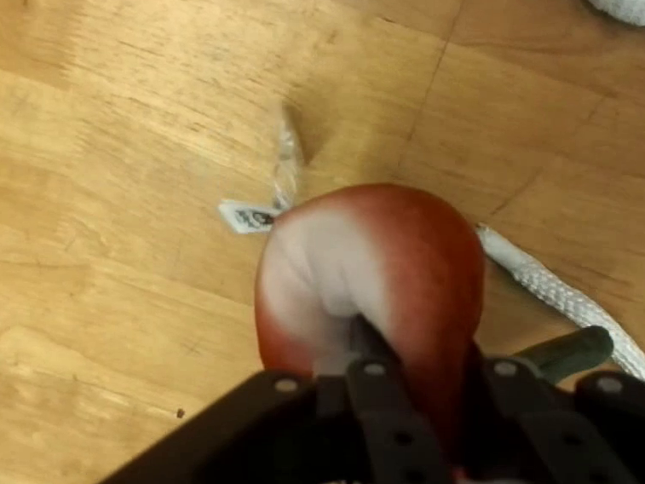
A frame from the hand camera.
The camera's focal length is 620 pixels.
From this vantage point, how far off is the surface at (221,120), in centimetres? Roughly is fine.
30 cm
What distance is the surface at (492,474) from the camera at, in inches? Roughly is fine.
5 in
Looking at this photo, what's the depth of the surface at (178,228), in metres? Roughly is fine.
0.31 m
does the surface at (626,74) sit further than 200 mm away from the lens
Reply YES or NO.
YES
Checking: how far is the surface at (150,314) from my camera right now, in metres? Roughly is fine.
0.33 m
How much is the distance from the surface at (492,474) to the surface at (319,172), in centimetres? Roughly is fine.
20 cm
